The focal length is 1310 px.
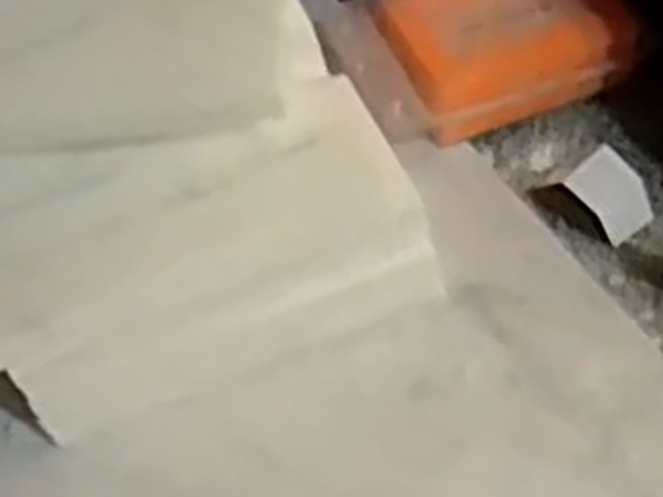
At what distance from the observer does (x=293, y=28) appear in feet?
1.57

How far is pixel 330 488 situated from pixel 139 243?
10.3 centimetres

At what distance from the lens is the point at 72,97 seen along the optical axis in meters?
0.46

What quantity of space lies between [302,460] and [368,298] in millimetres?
63

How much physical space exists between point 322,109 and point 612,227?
126mm

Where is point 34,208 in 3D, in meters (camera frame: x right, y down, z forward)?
(-0.093, -0.012, 0.452)

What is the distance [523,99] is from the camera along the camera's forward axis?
1.784ft

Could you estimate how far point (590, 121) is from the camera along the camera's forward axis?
554 mm

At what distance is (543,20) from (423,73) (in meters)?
0.06

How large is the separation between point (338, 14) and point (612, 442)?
0.23 meters

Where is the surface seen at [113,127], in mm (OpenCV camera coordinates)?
(-69, -39, 458)

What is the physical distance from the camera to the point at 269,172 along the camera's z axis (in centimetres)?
46.5

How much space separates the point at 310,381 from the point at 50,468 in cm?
9.5

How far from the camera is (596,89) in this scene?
0.55 m

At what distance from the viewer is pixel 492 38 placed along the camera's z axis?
0.54 meters

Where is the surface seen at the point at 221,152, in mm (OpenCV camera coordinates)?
(-35, -32, 463)

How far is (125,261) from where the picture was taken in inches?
17.89

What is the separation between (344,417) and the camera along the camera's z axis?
0.47m
